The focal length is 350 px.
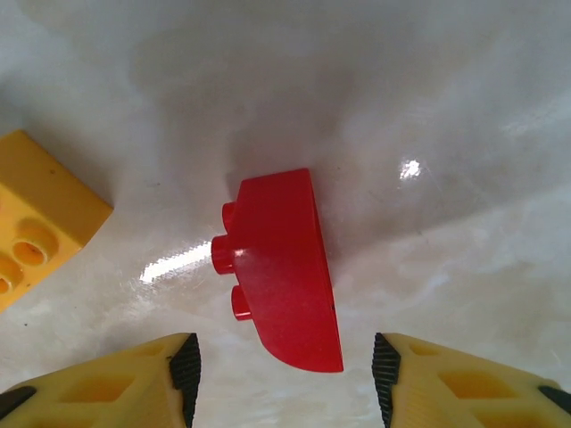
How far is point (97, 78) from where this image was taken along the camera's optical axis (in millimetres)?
85

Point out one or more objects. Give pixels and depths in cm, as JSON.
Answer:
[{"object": "curved red brick", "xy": [284, 267], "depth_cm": 7.4}, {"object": "yellow brick", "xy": [40, 214], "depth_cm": 8.3}]

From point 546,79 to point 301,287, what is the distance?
3.06 inches

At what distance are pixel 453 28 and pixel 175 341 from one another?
9.7cm

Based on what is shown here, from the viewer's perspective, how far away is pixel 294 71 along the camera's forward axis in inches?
3.30

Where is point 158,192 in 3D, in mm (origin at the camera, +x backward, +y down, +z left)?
(-101, -7, 37)

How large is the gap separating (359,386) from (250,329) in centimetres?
5.8

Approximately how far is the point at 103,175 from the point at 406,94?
0.084 meters

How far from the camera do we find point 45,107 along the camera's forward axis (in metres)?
0.088

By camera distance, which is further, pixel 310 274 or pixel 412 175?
pixel 412 175

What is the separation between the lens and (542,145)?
0.093 meters

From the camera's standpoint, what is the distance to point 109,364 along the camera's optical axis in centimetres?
7.2

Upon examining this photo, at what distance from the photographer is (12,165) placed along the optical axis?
8.3 cm

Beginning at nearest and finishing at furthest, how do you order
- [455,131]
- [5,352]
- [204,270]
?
[455,131] → [204,270] → [5,352]

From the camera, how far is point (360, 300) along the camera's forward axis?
123 mm

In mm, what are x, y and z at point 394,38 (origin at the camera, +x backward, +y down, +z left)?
(-80, -41, -25)

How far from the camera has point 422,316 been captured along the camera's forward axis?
12.7 cm

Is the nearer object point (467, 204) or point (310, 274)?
point (310, 274)
